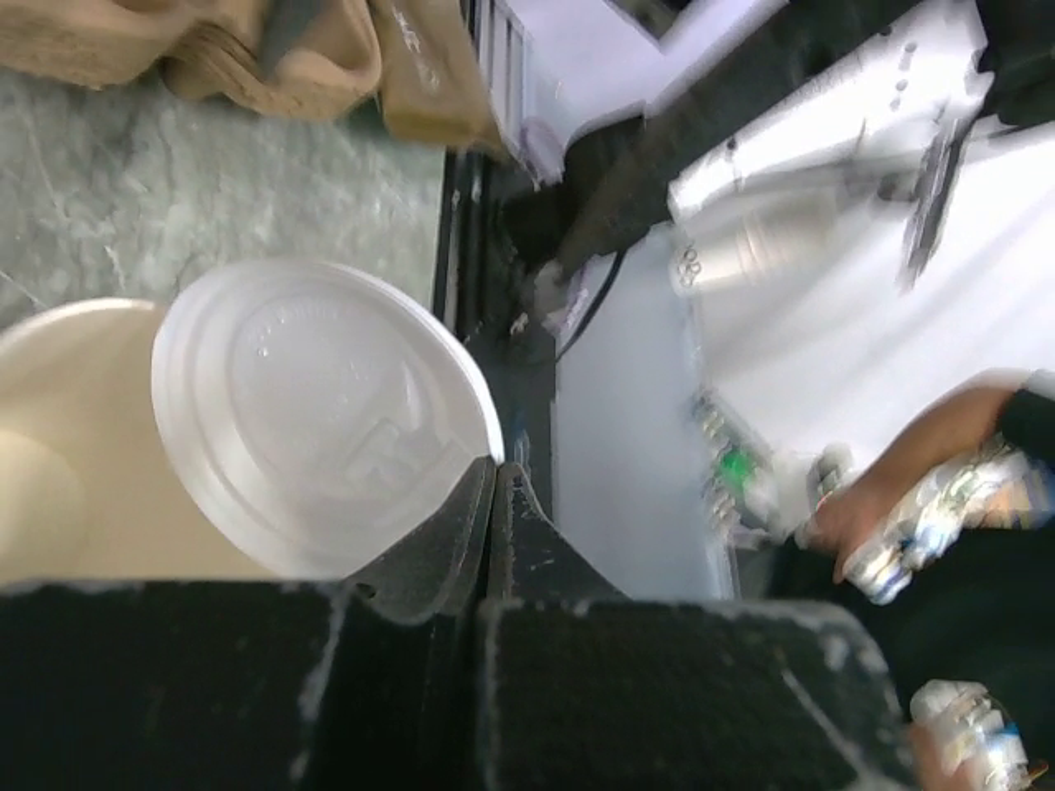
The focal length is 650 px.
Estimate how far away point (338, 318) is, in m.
0.16
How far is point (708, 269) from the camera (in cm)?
94.6
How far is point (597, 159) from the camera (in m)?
0.45
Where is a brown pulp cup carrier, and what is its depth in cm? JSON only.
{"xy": [83, 42], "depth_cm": 21.3}
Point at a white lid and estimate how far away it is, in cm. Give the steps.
Pixel: (323, 412)
Endpoints: (189, 495), (425, 310)
Size in pixels = sqrt((425 - 189)^2 + (495 - 310)^2) = 300 px
Actual size: about 7.0 cm
Depth = focal length * actual size / size in pixels = 650 * 7.0 / 300 = 15.2 cm
